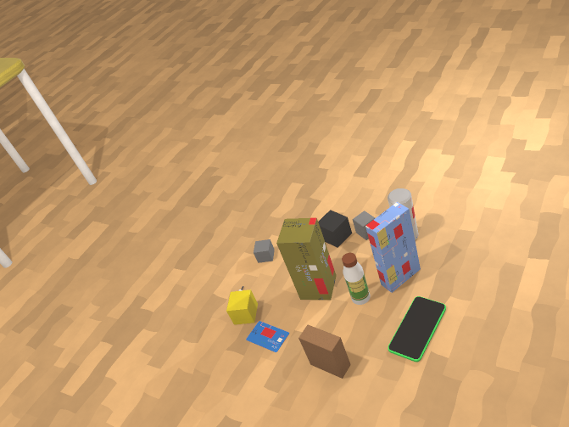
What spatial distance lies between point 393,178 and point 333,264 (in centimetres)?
32.2

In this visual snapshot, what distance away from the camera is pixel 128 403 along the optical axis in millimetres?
1205

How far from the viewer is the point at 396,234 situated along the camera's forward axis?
1134 mm

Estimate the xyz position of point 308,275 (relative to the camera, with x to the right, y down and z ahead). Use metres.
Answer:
(0.051, 0.134, 1.206)

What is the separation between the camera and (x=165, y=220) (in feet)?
5.388

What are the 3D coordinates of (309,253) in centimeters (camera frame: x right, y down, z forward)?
(5.3, 8.2, 115.3)

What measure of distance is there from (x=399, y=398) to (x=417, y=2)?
1.725 metres

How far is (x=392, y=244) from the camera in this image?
1.141 metres

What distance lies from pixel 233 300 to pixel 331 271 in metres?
0.229

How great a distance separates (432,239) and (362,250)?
0.166 m

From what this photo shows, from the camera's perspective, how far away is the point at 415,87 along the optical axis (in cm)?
178.4

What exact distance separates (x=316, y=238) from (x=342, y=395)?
0.315m

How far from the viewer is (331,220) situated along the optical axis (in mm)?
1356

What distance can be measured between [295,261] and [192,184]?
665 mm

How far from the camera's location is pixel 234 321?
1.268 m

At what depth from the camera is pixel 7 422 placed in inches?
49.73

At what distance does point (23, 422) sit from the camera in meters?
1.250

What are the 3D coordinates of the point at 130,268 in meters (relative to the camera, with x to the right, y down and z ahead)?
(-0.418, 0.149, 1.528)
